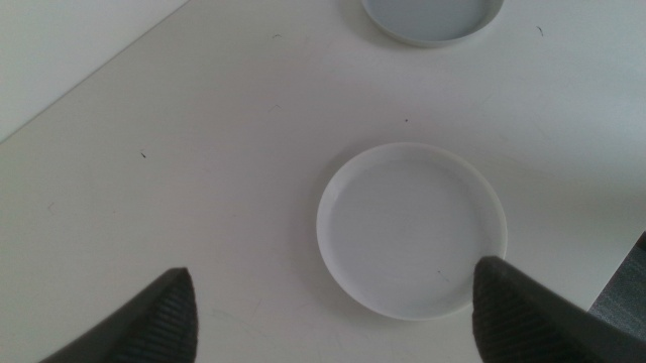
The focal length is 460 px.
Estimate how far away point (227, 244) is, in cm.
48.4
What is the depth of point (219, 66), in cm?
59.6
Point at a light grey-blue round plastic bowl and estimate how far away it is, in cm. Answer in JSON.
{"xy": [427, 23], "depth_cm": 60.0}
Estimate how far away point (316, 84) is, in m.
0.572
